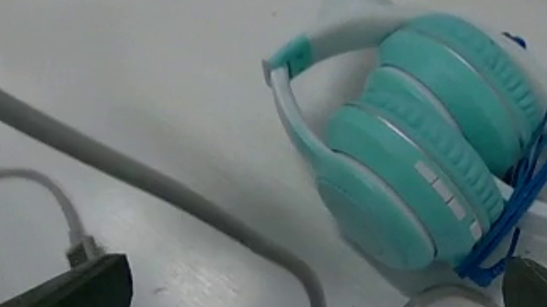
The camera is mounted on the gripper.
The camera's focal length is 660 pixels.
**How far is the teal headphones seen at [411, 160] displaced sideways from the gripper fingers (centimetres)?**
right 3.5cm

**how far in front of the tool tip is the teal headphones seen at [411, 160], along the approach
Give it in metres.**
0.101m

